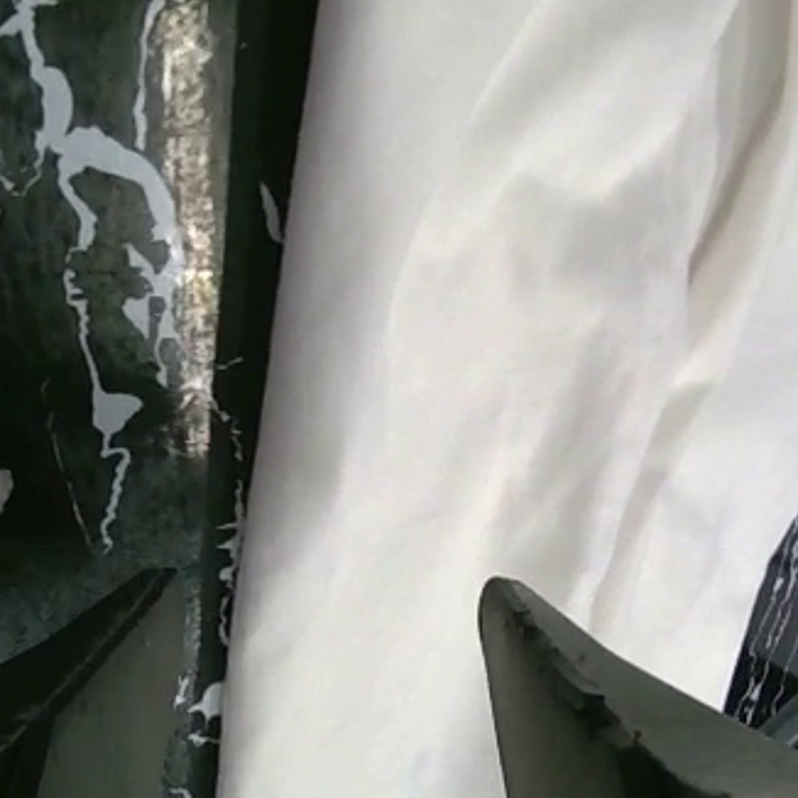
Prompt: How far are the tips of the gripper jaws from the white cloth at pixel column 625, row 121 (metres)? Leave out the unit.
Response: 0.110

